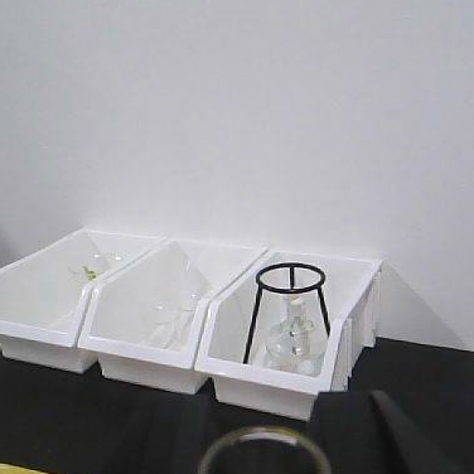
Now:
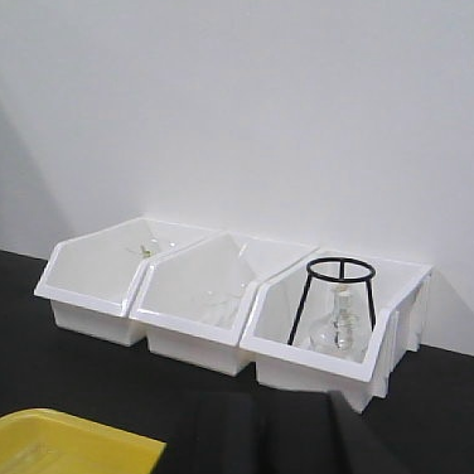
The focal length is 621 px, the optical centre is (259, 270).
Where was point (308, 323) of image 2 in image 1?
[263, 332]
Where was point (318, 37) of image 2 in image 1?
[245, 34]
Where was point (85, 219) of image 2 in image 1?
[23, 235]
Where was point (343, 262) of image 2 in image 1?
[293, 268]
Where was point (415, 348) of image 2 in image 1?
[372, 344]
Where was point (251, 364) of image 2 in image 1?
[209, 381]
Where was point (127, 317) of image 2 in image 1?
[76, 346]
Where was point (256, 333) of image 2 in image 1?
[210, 353]
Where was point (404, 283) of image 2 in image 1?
[355, 282]
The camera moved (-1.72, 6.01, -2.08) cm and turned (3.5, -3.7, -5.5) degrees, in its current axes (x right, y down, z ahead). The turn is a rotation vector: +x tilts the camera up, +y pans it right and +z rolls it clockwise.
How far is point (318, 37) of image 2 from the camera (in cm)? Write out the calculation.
Same point in image 1: (245, 34)
Lens distortion: small
Corrected for the turn = (245, 34) rotated by (-3.5, 3.7, 5.5) degrees = (305, 78)
Parallax in y = 78 - 37 = 41 px
Pixels from centre = 78 - 270 = -192 px
Depth = (focal length * move down - pixels from centre * move ahead) / parallax = (621 * 6.01 - (-192) * (-2.08)) / 41 = (3732.21 - 399.36) / 41 = 3332.85 / 41 = 81.3 cm
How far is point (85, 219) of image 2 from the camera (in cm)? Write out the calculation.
Same point in image 1: (23, 235)
Lens distortion: small
Corrected for the turn = (23, 235) rotated by (-3.5, 3.7, 5.5) degrees = (71, 253)
Parallax in y = 253 - 219 = 34 px
Pixels from centre = 253 - 270 = -17 px
Depth = (focal length * move down - pixels from centre * move ahead) / parallax = (621 * 6.01 - (-17) * (-2.08)) / 34 = (3732.21 - 35.36) / 34 = 3696.85 / 34 = 108.7 cm
